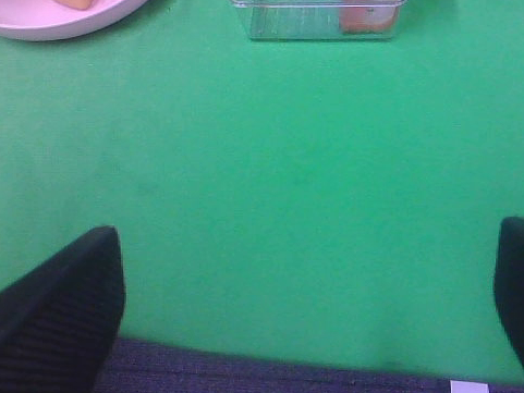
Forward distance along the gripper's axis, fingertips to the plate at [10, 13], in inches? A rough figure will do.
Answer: 15
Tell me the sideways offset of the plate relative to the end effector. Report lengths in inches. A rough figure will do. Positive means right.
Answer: -10
